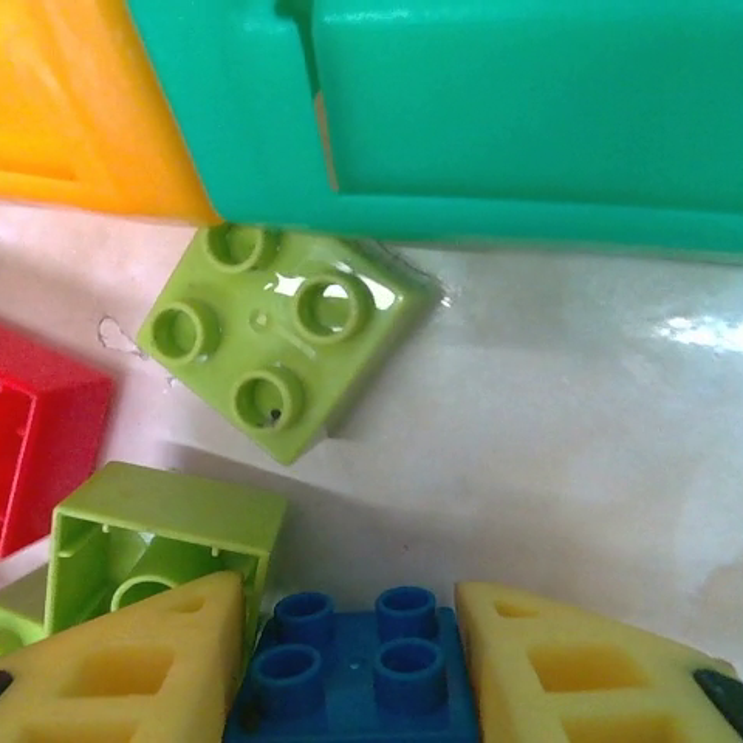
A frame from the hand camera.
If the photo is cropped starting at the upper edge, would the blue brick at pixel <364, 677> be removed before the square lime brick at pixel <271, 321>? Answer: no
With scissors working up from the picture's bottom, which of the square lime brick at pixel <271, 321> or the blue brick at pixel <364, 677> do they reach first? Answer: the blue brick
